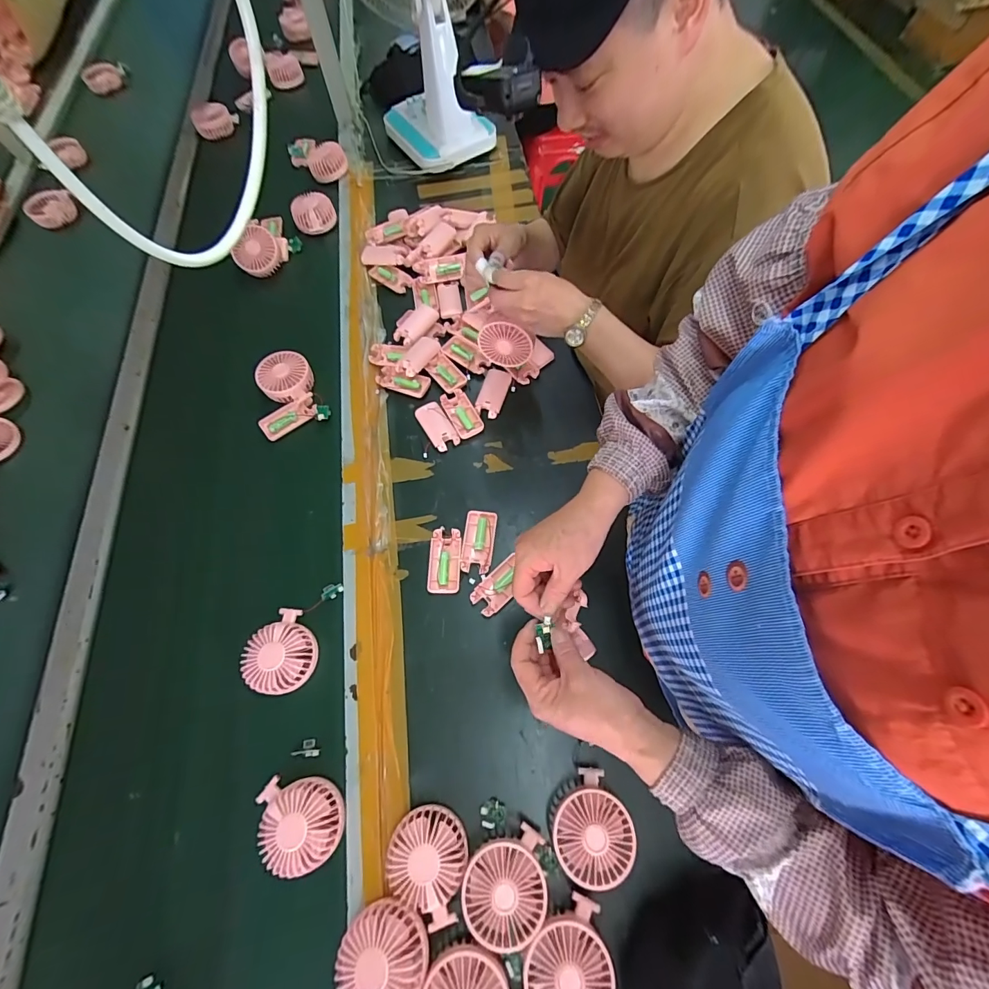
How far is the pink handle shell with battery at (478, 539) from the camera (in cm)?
64.0
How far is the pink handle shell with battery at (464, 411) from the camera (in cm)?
73.8
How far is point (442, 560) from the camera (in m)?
0.624
